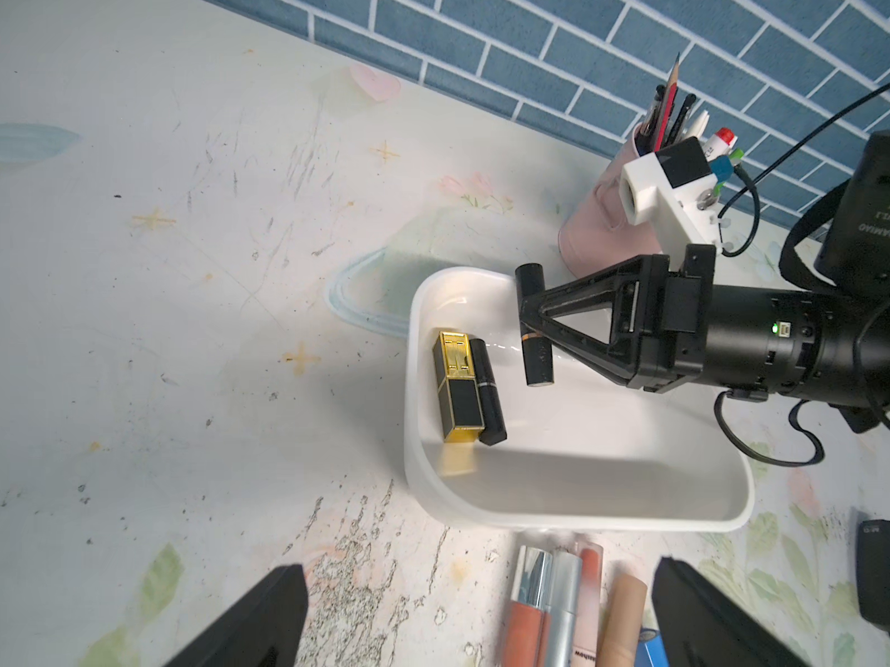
lateral and vertical TCP move to the pink pen cup near (x=599, y=239) (mm; use signs: + is right and down): +116, -20
the pink pen cup near (x=599, y=239) forward offset from the fingertips along the approach axis (mm): 301
